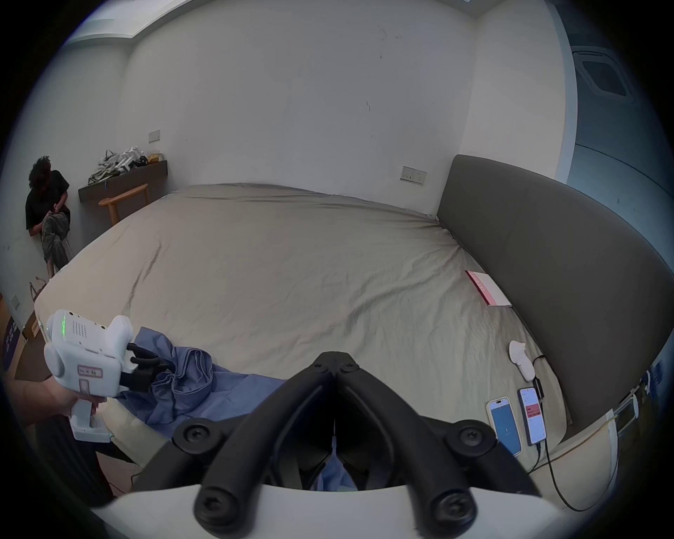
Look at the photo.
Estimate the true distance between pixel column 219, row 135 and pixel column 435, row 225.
1.659 m
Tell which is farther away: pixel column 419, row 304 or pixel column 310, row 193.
pixel column 310, row 193
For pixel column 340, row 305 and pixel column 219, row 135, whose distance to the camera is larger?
pixel column 219, row 135
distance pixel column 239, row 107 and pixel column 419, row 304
1.587 m
